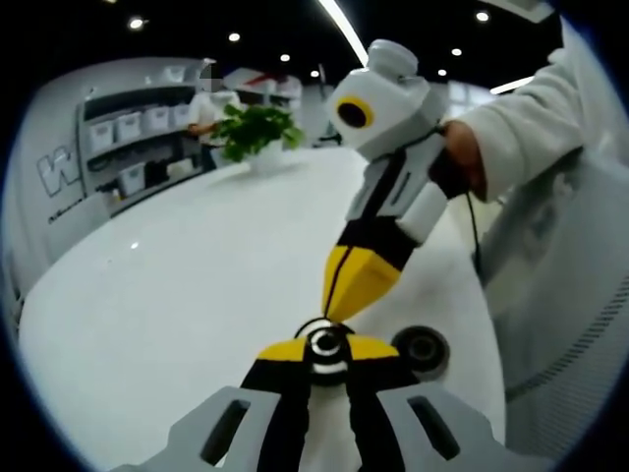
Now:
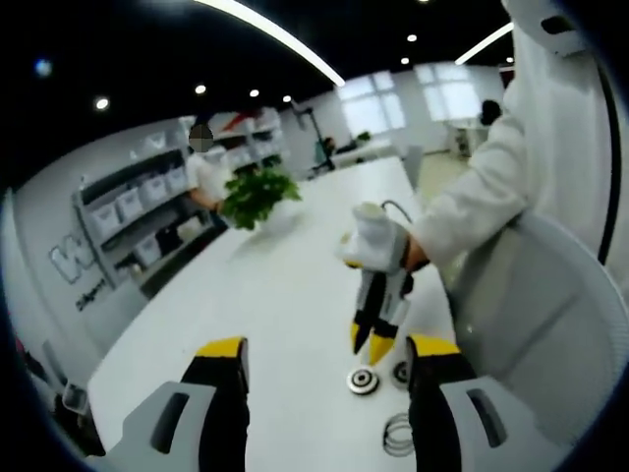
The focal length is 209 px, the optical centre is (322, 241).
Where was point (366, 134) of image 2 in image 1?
hidden
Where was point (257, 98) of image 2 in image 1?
[286, 64]
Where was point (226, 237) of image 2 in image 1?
[211, 174]
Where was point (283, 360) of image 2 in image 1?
[209, 289]
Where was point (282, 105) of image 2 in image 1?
[308, 80]
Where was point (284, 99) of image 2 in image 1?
[312, 74]
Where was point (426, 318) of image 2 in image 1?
[443, 277]
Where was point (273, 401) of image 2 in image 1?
[169, 348]
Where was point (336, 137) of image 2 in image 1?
hidden
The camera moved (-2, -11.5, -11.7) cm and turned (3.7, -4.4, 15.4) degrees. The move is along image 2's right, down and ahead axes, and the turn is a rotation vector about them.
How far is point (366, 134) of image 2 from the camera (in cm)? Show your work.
In image 1: hidden, so can't triangulate
Depth ~ 360.6 cm
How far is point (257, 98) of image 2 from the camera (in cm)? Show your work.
In image 1: (286, 64)
Lens distortion: too large to triangulate
Depth ~ 397.7 cm
